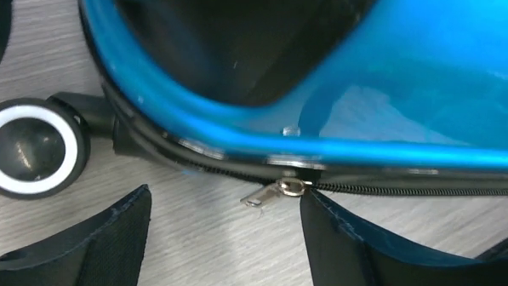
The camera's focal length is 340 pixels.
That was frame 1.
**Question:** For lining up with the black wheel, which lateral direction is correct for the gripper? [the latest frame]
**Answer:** Left.

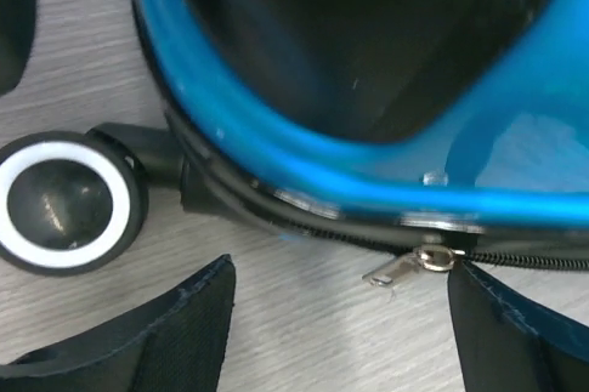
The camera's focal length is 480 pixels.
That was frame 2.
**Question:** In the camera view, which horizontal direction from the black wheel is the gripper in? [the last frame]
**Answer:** Right.

